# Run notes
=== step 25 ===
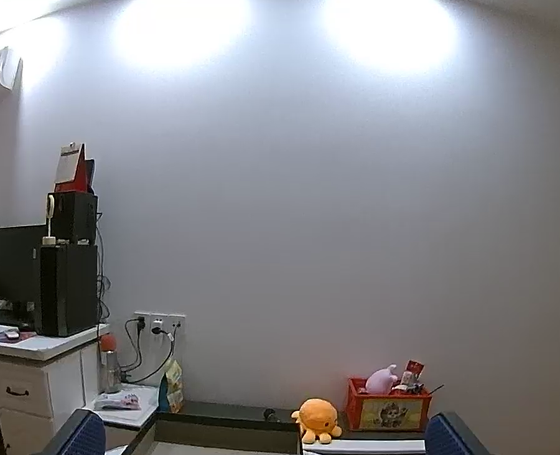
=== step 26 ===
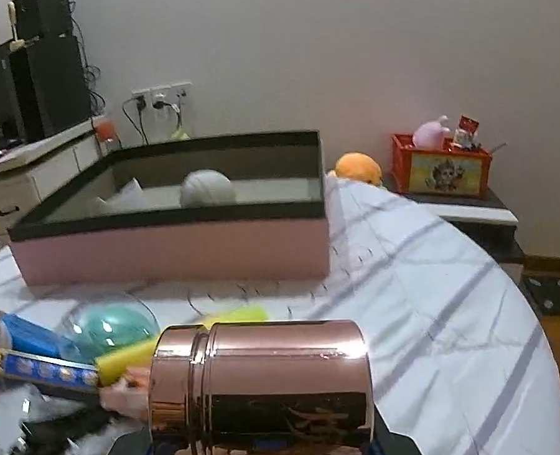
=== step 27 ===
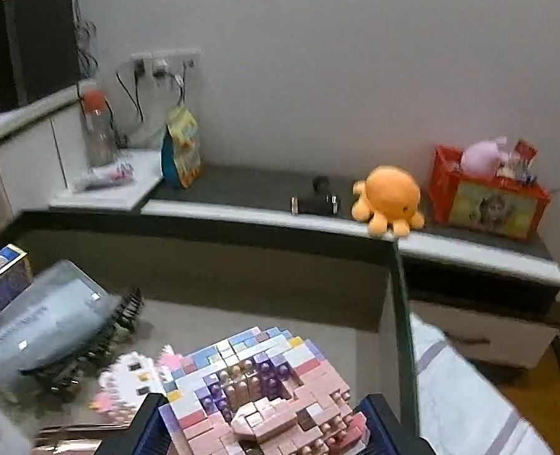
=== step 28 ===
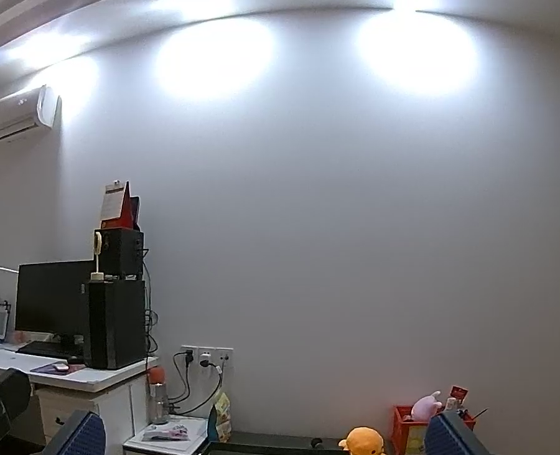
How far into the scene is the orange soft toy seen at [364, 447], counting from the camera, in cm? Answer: 122 centimetres
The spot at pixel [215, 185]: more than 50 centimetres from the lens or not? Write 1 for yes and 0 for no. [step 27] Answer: 1
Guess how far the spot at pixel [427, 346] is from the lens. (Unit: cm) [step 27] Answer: 23 centimetres
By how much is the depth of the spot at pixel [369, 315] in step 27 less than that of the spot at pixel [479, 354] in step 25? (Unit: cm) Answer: 132 centimetres
